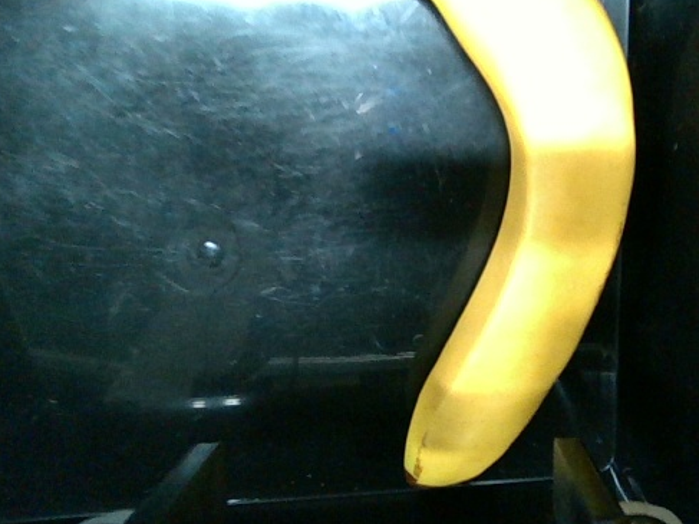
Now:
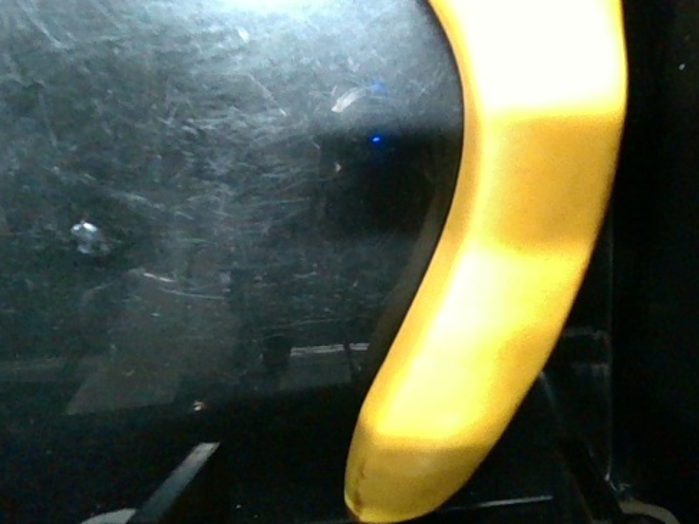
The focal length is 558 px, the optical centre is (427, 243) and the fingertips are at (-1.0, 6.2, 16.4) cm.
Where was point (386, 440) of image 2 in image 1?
[458, 399]
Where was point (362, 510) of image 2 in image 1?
[420, 472]
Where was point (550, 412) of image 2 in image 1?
[564, 410]
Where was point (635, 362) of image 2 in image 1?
[636, 366]
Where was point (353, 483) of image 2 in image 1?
[417, 446]
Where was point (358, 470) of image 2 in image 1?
[421, 436]
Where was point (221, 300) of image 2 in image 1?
[311, 306]
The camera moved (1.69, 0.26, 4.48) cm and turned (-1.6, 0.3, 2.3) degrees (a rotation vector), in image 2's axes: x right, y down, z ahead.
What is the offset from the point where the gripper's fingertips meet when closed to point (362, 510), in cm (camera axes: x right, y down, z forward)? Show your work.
Match in image 1: (420, 472)
Lens distortion: small
Corrected for the turn = (420, 472) rotated by (1.6, -0.3, -2.3) degrees = (426, 454)
Shift in x = 426 − 362 = 64 px
Pixels from centre = 426 − 427 = -1 px
Depth = (focal length × move right − pixels from centre × move ahead) ÷ shift = (558 × 1.69 − (-1) × 4.48) ÷ 64 = (943.02 − (-4.48)) ÷ 64 = 947.5 ÷ 64 = 14.8 cm
Right of the camera = (x − centre x) × depth ÷ focal length = (362 − 427) × 14.8 ÷ 558 = -1.7 cm
Down from the camera = (y − centre y) × depth ÷ focal length = (510 − 243) × 14.8 ÷ 558 = 7.1 cm
From the fingertips = (right, down, depth) − fingertips = (-1.7, 7.1, 14.8) − (-1.0, 6.2, 16.4) = (-0.7, 0.9, -1.6) cm
Between the fingers? yes
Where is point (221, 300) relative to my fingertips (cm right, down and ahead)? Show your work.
Match in image 1: (311, 306)
Lens distortion: small
Corrected for the turn = (311, 306) rotated by (1.6, -0.3, -2.3) degrees = (311, 295)
Shift in x = 311 − 221 = 90 px
Pixels from centre = 311 − 427 = -116 px
Depth = (focal length × move right − pixels from centre × move ahead) ÷ shift = (558 × 1.69 − (-116) × 4.48) ÷ 90 = (943.02 − (-519.68)) ÷ 90 = 1462.7 ÷ 90 = 16.3 cm
Right of the camera = (x − centre x) × depth ÷ focal length = (221 − 427) × 16.3 ÷ 558 = -6.0 cm
Down from the camera = (y − centre y) × depth ÷ focal length = (300 − 243) × 16.3 ÷ 558 = 1.7 cm
From the fingertips = (right, down, depth) − fingertips = (-6.0, 1.7, 16.3) − (-1.0, 6.2, 16.4) = (-5.0, -4.5, -0.1) cm
Between the fingers? no
